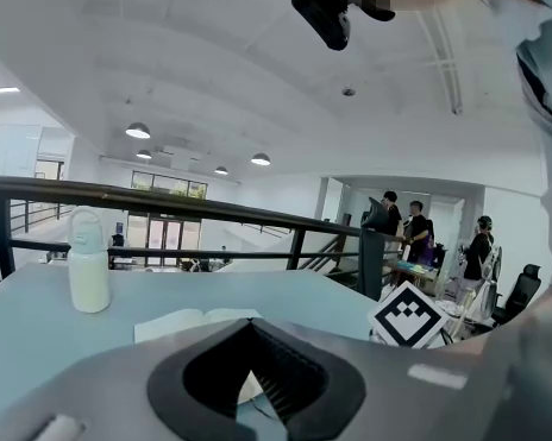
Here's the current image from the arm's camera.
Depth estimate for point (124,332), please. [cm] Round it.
22 centimeters
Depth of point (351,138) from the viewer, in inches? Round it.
162 inches
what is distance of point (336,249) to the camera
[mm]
4211 millimeters
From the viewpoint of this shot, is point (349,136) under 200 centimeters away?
no
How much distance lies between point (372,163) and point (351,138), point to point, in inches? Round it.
33 inches
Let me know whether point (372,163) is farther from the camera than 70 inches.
yes
